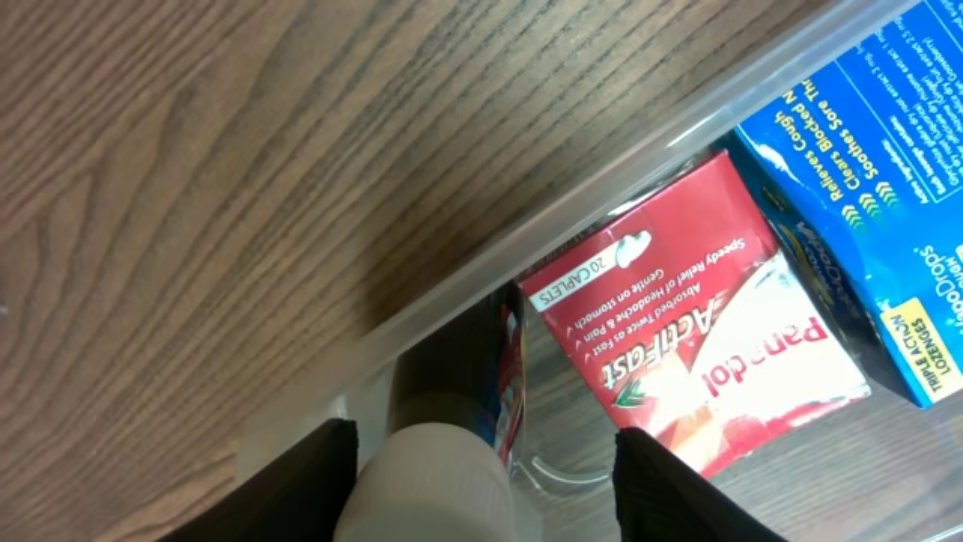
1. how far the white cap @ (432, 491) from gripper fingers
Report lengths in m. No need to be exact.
0.02 m.
